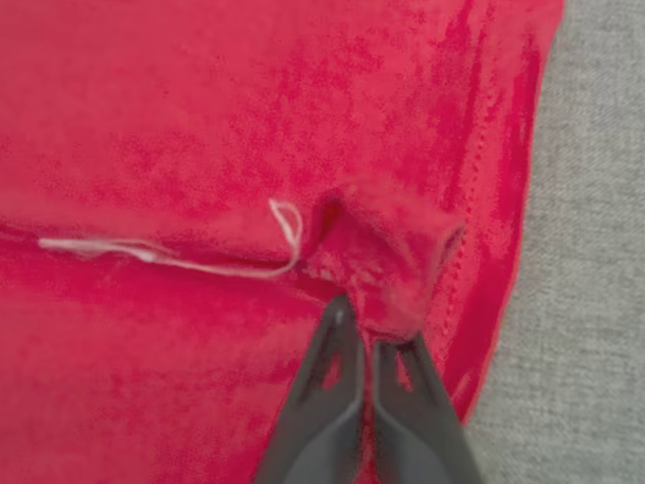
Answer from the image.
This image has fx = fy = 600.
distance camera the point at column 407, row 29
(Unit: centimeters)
roughly 14.6 centimetres
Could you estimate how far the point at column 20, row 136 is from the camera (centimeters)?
roughly 14.9 centimetres
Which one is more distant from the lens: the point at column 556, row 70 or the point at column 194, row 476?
the point at column 556, row 70
